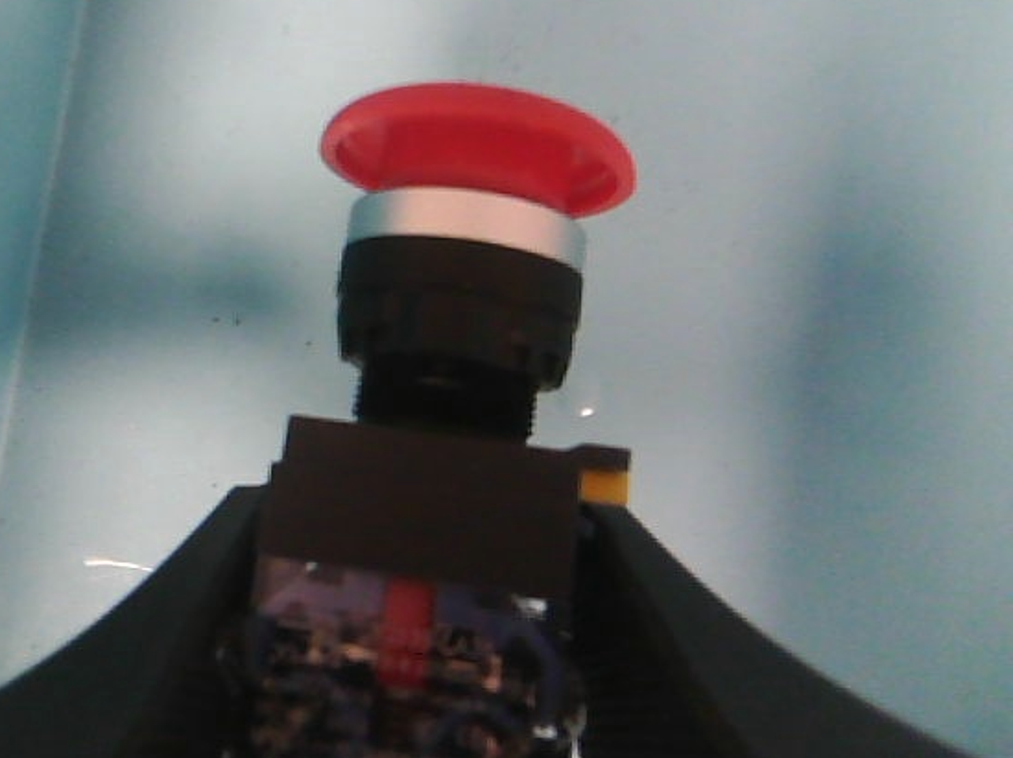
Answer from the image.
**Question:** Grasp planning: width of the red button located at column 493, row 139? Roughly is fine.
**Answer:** 11 millimetres

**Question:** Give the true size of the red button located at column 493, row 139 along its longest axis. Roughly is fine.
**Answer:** 37 millimetres

